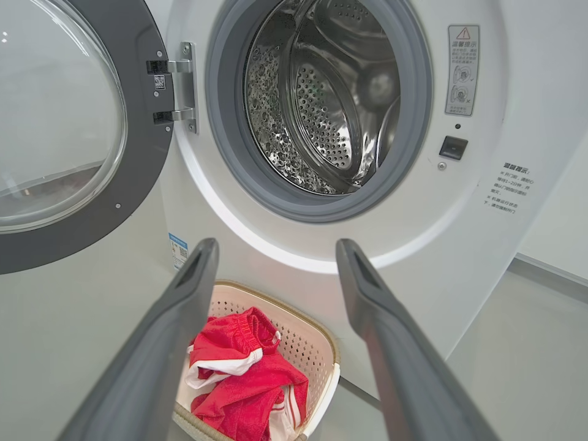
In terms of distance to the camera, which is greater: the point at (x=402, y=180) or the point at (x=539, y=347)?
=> point at (x=539, y=347)
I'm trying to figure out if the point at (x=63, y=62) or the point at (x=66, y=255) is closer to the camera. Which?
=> point at (x=63, y=62)
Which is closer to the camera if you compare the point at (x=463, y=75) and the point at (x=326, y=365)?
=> point at (x=463, y=75)
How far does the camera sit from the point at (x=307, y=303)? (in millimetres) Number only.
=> 457
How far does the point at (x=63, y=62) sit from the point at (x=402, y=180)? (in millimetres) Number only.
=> 368
